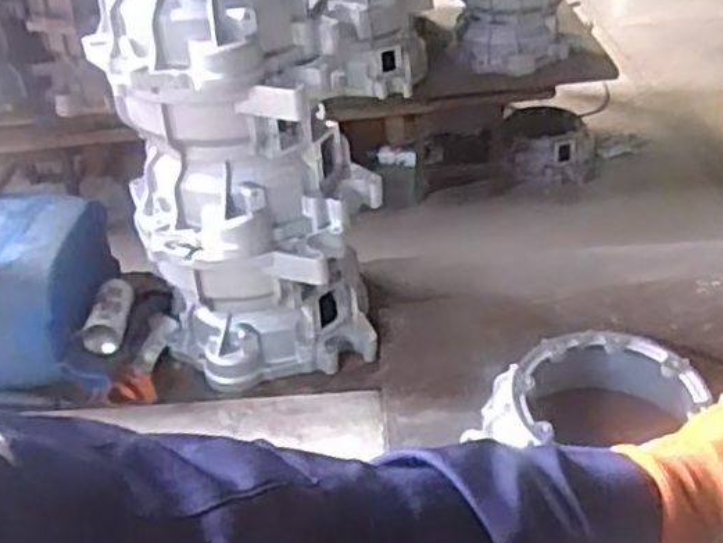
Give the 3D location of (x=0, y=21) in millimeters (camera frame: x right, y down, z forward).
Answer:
(-976, -684, 2361)

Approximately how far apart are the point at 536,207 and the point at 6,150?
156.9 centimetres

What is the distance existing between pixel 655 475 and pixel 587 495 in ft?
0.147

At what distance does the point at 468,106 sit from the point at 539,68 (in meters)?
0.245

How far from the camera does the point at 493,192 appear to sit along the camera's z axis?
2.802m

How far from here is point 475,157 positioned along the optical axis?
2886 millimetres

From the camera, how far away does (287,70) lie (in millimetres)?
1164

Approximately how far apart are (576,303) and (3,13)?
1.749 metres

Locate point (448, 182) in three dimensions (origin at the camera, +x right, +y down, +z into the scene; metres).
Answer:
(0.287, -0.296, 2.838)

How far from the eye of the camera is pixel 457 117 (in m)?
2.564

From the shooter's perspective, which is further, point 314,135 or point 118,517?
point 314,135

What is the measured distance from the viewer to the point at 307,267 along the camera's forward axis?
1.287m

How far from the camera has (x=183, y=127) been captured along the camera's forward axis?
3.894 feet

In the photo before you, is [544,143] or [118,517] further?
[544,143]

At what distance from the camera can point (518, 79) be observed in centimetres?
248.6

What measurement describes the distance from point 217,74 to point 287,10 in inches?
5.53

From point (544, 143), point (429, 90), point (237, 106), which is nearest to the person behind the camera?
point (237, 106)

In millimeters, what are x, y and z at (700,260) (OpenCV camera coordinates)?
(612, -24, 1581)

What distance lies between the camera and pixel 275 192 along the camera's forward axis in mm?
1260

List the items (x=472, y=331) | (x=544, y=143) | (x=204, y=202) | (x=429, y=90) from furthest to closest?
(x=544, y=143) → (x=429, y=90) → (x=472, y=331) → (x=204, y=202)

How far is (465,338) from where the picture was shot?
1.482m

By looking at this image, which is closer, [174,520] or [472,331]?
[174,520]

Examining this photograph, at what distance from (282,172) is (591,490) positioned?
891 millimetres
